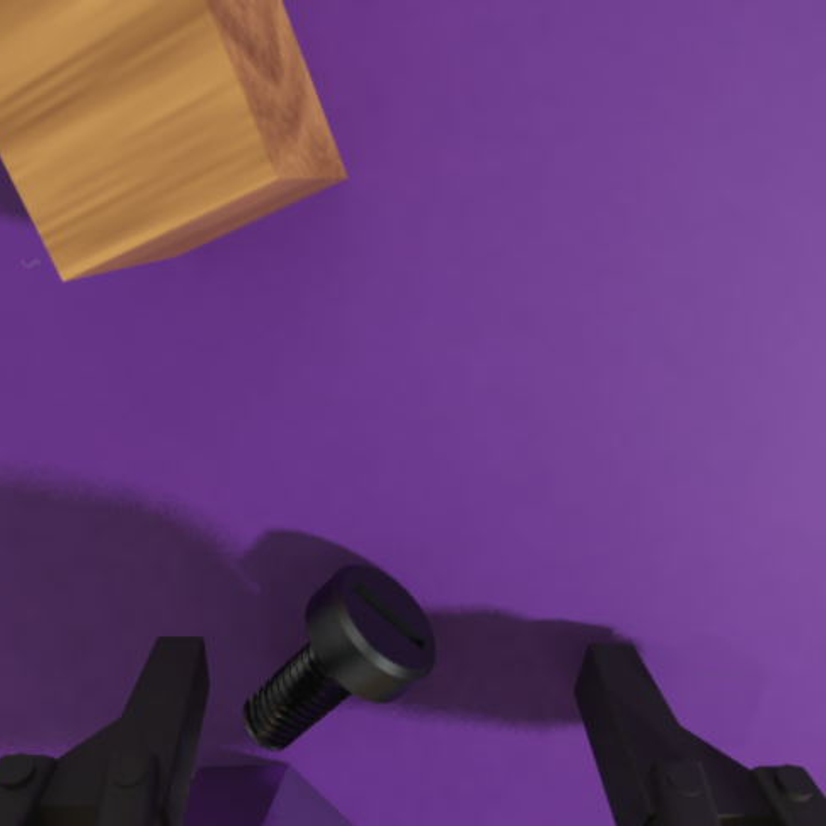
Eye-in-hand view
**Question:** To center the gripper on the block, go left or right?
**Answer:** Left!

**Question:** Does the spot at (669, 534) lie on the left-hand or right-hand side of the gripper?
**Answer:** Hmm, right.

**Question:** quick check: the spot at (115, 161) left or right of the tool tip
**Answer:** Looks like left.

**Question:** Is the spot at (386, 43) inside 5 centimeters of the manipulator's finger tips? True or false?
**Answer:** false

